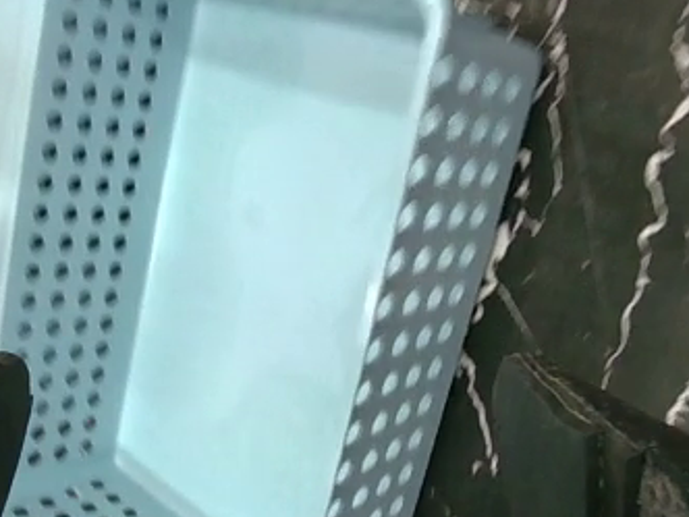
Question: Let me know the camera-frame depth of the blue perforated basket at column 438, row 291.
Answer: 28.1cm

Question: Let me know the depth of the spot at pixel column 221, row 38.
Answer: 39.9cm

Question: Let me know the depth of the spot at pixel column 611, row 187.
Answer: 28.8cm

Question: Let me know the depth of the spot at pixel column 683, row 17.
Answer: 27.2cm

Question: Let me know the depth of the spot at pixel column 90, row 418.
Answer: 44.6cm

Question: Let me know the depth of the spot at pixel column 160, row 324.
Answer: 43.6cm

